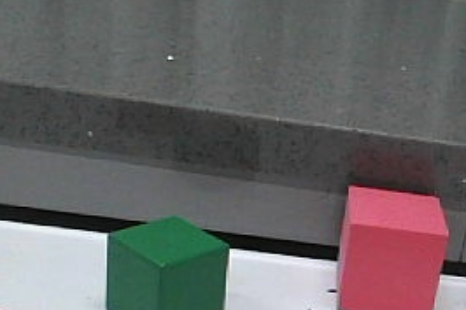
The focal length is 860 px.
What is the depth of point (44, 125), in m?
0.547
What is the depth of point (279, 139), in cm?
55.0
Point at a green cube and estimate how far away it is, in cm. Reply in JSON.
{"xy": [167, 268], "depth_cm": 44.5}
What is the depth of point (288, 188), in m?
0.568
